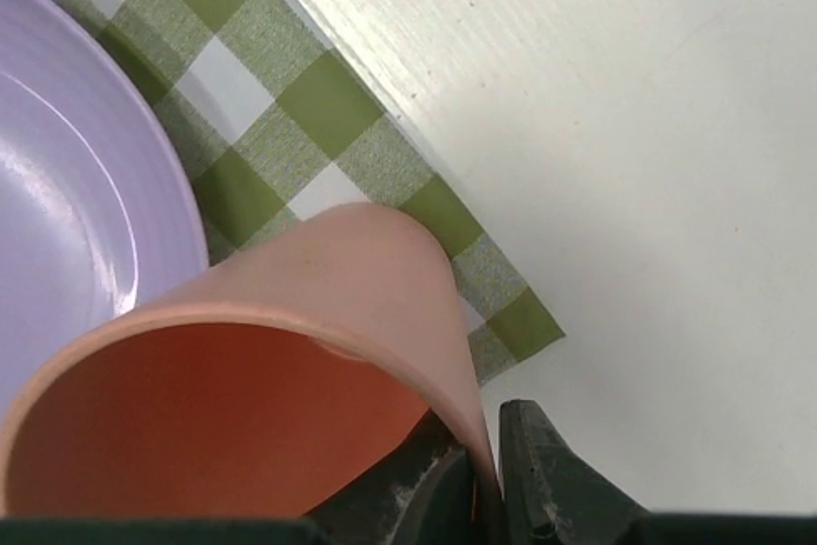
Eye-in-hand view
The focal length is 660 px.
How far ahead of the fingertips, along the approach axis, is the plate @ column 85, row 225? 8.0 centimetres
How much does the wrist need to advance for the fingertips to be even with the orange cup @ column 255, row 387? 2.5 centimetres
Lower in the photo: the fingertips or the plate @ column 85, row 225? the fingertips
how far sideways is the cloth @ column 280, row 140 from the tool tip left: 6.9 centimetres
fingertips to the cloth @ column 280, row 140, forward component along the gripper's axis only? 10.2 centimetres
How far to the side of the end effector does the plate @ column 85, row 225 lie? left: 13.3 centimetres
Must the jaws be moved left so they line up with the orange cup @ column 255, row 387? yes
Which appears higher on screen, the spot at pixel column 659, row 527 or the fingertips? the fingertips
